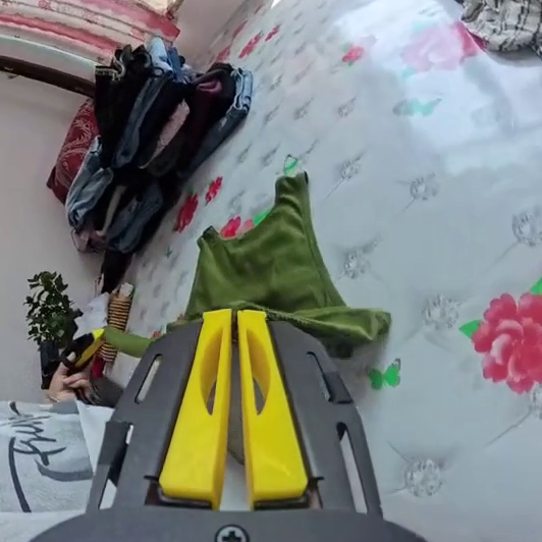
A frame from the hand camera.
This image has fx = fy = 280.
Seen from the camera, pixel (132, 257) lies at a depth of 43.4 in.
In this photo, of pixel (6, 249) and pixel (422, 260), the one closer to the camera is pixel (422, 260).
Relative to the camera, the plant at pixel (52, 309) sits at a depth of 40.0 in.
